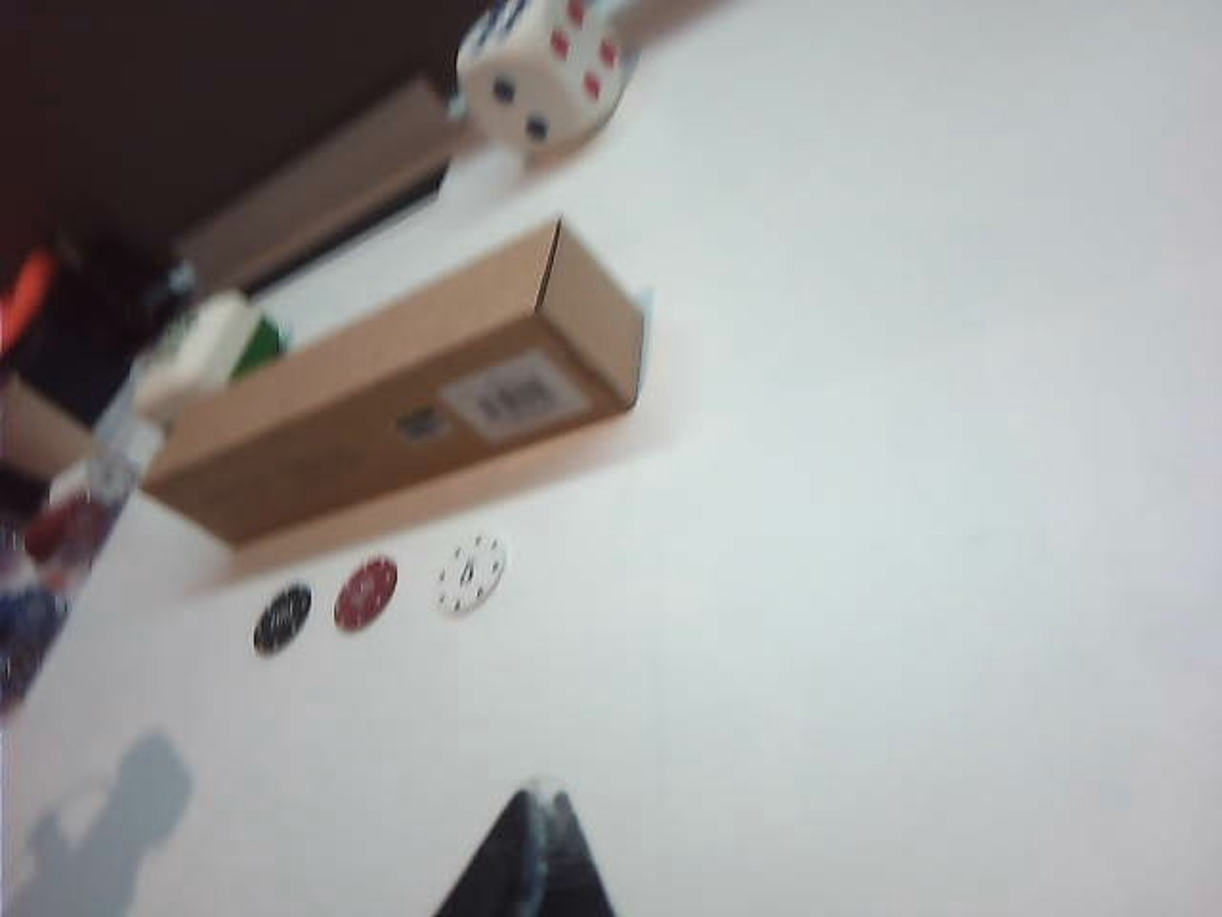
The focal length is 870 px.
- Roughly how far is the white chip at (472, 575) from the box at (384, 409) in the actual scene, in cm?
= 9.1
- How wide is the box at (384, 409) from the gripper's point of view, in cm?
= 8.8
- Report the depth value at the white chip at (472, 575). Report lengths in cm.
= 37.2
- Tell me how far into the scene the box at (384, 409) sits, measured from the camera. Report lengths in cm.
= 40.1
